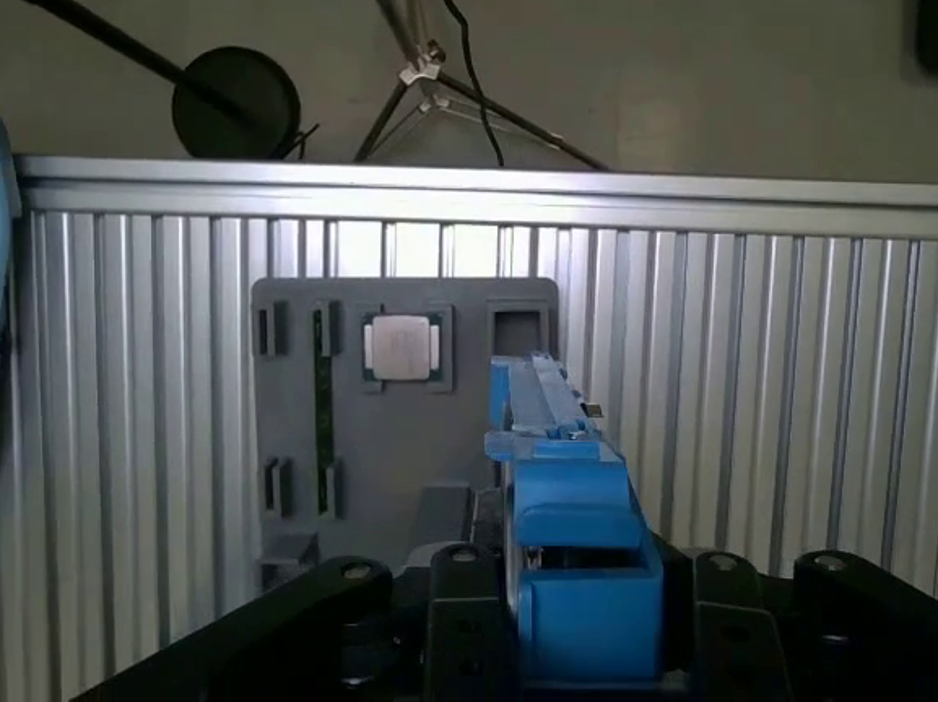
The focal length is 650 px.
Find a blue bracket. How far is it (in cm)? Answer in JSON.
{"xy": [589, 616], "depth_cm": 10.1}
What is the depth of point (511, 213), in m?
0.43
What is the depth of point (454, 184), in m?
0.43
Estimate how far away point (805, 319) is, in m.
0.44
